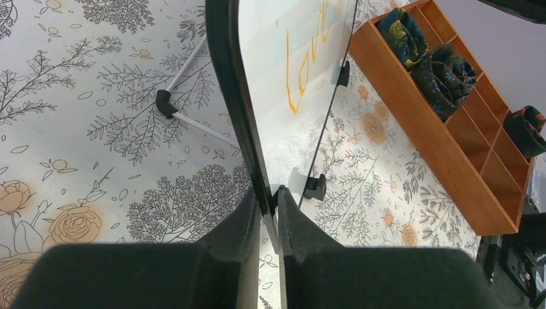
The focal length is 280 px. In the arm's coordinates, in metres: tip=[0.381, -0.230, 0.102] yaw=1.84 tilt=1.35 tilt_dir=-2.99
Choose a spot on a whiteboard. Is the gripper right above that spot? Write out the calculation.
Whiteboard: pixel (294, 31)
Where the gripper would land: (216, 224)
Gap right in the image ≈ -0.022 m (measured in the arm's xy plane; from this camera angle, the point appears right of the landing spot)
Gap up in the image ≈ 0.045 m
Image right, in the arm's axes = (cos(yaw), sin(yaw)) = (cos(1.84), sin(1.84)) = (-0.266, 0.964)
Image up, in the arm's axes = (-sin(yaw), cos(yaw)) = (-0.964, -0.266)
Move = gap right × image right + gap up × image up = -0.022 × (-0.266, 0.964) + 0.045 × (-0.964, -0.266) = (-0.038, -0.033) m
New position = tip + move = (0.381, -0.230) + (-0.038, -0.033) = (0.343, -0.263) m
Length of the move = √((-0.038)² + (-0.033)²) = 0.050 m
Lined up (within 0.02 m)? 0.050 ≥ 0.02, so no
